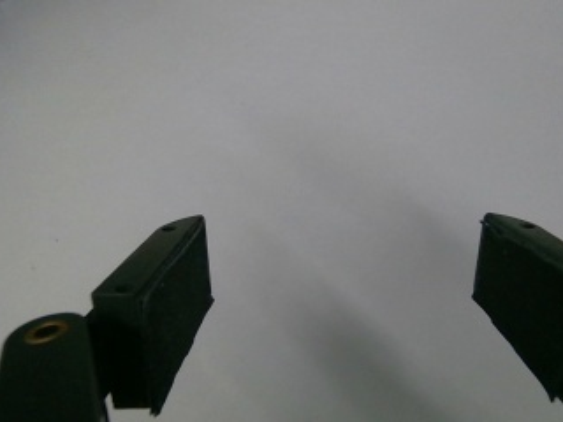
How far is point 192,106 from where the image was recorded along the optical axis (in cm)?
19.0

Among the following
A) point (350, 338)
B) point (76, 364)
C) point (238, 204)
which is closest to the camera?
point (76, 364)

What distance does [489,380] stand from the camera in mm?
135

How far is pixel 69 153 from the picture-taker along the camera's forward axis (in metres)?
0.182

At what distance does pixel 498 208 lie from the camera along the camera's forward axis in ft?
0.529

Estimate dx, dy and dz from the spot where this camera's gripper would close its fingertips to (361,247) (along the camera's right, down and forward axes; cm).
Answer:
(1.6, 0.9, 4.7)

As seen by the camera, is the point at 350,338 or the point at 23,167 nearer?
the point at 350,338

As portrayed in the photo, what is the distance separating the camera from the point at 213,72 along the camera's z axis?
19.8 centimetres

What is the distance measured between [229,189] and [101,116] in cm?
7.5

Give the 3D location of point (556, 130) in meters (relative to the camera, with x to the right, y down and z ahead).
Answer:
(0.134, -0.039, 0.175)

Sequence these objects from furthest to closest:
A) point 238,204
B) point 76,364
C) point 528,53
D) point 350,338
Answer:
point 528,53, point 238,204, point 350,338, point 76,364

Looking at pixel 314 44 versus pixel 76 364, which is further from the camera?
pixel 314 44

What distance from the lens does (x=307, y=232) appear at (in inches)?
6.37

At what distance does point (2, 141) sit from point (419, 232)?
0.194 metres

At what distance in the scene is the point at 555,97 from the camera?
18.3 cm

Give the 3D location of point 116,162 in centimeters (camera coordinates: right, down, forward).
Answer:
(-7.4, -2.2, 17.9)

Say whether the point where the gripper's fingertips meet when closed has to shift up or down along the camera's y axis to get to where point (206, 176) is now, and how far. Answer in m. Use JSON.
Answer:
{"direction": "up", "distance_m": 0.022}

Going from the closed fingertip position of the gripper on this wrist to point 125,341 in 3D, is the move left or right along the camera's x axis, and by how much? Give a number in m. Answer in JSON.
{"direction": "left", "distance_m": 0.044}

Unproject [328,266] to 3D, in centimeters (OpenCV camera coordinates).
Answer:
(1.9, 2.3, 15.6)

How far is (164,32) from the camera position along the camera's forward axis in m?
0.210

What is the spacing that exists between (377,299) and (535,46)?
16.7cm

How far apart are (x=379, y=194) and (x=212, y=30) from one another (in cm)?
12.8

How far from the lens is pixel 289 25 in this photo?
0.688ft

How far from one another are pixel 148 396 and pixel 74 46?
202mm

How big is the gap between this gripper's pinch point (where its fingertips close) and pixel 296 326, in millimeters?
53

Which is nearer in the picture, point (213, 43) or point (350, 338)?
point (350, 338)

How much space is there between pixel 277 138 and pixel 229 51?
0.060m
